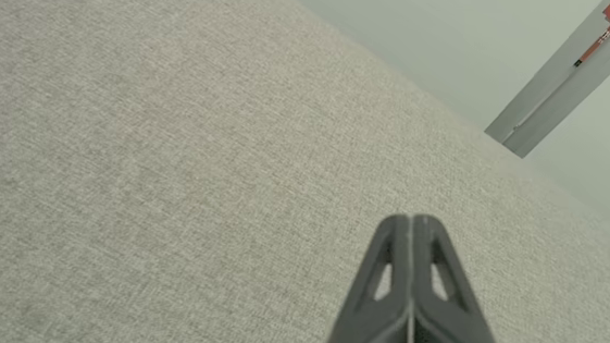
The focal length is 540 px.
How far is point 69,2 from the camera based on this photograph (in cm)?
29.4

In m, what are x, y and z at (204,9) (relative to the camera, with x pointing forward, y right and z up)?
(0.348, -0.060, 0.100)

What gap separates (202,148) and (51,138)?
6.0 cm

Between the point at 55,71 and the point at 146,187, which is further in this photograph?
the point at 55,71

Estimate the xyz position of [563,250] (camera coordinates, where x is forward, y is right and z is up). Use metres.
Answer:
(0.346, 0.182, -0.055)

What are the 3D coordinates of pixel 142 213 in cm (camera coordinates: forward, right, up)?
(21.8, -6.2, -1.7)

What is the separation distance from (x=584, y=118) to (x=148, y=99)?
2.087ft

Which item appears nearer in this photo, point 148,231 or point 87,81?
point 148,231

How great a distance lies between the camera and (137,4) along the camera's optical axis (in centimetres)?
31.8

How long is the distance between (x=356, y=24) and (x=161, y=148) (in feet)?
1.75

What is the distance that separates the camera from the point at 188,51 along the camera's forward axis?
305 millimetres

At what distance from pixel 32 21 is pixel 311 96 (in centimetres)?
14.5

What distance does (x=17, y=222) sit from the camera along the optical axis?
195mm

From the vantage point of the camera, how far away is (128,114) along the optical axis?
9.90 inches

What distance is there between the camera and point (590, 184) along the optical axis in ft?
2.43

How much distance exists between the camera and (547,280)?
308mm

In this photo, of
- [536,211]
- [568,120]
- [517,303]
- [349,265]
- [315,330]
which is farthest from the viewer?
[568,120]

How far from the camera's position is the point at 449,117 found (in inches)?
16.40

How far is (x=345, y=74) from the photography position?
1.235ft

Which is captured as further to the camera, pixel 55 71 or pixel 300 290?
pixel 55 71

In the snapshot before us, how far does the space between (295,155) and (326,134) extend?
34 millimetres

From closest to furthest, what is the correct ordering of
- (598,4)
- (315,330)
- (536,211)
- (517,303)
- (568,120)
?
(315,330)
(517,303)
(536,211)
(598,4)
(568,120)

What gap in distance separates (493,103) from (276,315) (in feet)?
2.00
